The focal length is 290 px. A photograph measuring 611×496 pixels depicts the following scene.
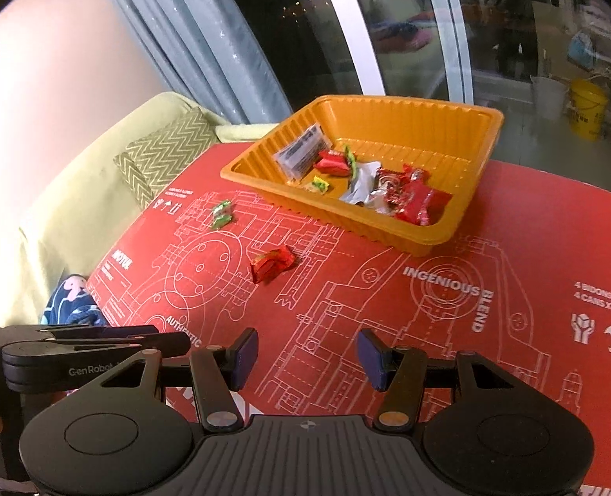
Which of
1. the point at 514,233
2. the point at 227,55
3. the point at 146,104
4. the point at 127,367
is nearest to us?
the point at 127,367

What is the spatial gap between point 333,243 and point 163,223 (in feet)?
1.007

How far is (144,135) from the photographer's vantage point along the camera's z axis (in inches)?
40.38

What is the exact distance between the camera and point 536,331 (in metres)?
0.161

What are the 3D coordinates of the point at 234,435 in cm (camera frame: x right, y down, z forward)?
(-1.4, 3.7, 4.9)

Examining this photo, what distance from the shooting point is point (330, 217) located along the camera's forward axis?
0.933ft

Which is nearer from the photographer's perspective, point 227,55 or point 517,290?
point 517,290

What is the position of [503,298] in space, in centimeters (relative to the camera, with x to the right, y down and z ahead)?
(15.6, 3.8, 19.0)

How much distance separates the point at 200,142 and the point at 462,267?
1108 mm

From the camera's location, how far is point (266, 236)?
0.331 m

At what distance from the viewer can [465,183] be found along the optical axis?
193mm

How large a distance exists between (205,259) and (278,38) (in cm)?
119.5

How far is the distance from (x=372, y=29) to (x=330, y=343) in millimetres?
1007

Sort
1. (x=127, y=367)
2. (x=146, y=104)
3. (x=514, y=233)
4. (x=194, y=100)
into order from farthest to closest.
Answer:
(x=194, y=100)
(x=146, y=104)
(x=514, y=233)
(x=127, y=367)

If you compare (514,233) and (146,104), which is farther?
(146,104)

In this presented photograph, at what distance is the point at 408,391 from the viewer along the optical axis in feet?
0.214

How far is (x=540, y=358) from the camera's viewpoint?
148 millimetres

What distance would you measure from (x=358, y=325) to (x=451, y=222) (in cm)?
10.7

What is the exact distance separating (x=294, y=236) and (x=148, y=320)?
8.15 inches

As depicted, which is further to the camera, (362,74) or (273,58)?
(273,58)

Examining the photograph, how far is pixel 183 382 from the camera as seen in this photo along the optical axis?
0.082m

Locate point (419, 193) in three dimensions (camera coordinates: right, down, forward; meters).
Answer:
(0.103, -0.051, 0.250)

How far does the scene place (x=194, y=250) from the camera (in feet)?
1.200
